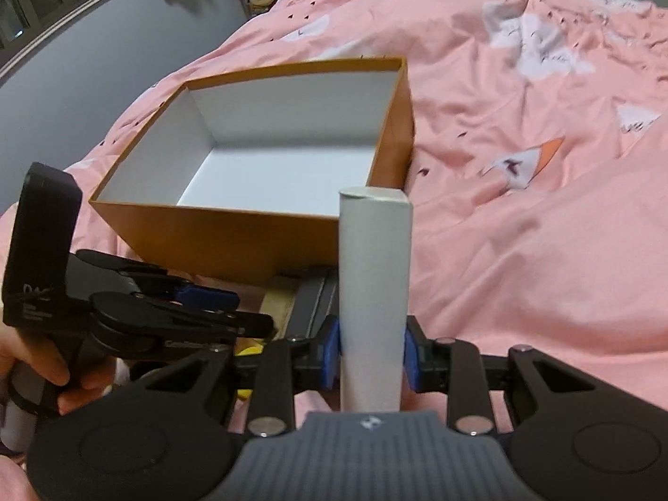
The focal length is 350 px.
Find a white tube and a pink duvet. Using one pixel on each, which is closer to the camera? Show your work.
White tube: pixel (376, 215), depth ~ 11.5 cm
Pink duvet: pixel (614, 260), depth ~ 15.4 cm
Compare the depths: 11.5 < 15.4
Closer to the camera: white tube
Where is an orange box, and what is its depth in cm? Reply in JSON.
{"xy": [226, 185], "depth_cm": 41.5}
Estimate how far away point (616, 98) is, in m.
0.37
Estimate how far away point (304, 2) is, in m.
0.71
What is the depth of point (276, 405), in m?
0.06
